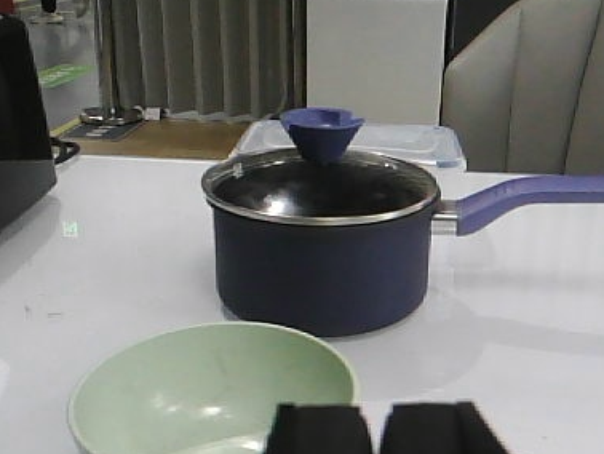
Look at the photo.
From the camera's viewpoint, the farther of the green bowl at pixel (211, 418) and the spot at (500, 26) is the spot at (500, 26).
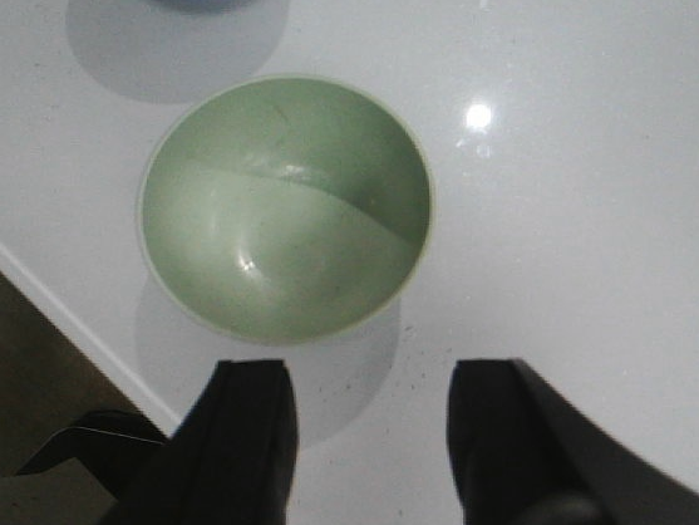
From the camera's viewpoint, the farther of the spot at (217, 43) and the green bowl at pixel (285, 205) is the spot at (217, 43).
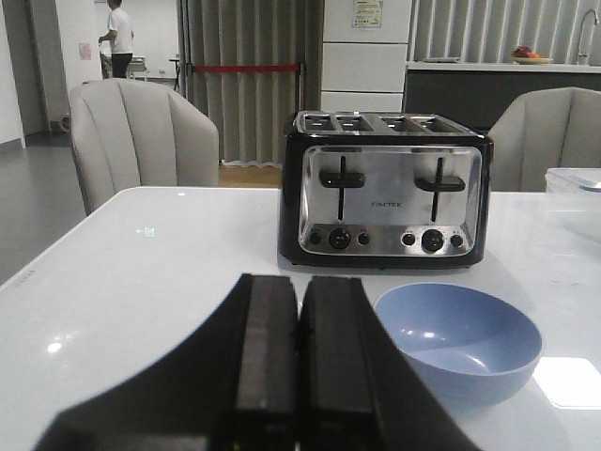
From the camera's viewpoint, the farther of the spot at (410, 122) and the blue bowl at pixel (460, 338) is the spot at (410, 122).
